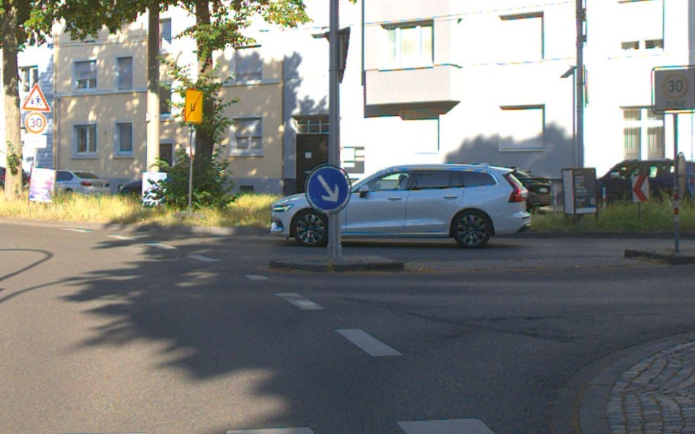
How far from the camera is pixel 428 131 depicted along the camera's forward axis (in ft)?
148

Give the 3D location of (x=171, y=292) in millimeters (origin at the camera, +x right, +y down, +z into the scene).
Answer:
(-2039, 835, 13642)

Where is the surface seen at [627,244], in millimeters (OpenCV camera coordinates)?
(4890, 452, 21249)

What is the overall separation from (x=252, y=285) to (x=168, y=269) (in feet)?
9.20

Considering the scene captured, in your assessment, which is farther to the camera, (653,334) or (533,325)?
(533,325)

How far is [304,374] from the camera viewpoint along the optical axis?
28.0 ft

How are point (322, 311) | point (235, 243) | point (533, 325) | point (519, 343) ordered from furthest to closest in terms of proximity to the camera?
point (235, 243) > point (322, 311) > point (533, 325) > point (519, 343)

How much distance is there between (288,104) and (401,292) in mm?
35254

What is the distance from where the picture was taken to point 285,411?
7394 mm

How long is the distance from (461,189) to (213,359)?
40.9ft

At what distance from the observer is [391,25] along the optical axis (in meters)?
44.8

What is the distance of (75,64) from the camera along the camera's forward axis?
56.4 meters

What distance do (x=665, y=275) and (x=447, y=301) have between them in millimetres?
4264

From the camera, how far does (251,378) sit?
27.6 feet

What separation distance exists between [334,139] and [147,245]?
2644 cm

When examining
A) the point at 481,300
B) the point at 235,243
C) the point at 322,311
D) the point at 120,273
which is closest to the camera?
the point at 322,311

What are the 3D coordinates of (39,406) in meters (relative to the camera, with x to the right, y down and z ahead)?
(-1.94, 1.14, 7.41)

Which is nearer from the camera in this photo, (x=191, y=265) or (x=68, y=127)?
(x=191, y=265)

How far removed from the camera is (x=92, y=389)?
801 centimetres

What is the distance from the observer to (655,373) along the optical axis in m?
8.42

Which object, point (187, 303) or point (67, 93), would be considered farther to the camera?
point (67, 93)

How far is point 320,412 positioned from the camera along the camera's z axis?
7340 mm

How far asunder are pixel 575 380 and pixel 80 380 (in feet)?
11.3
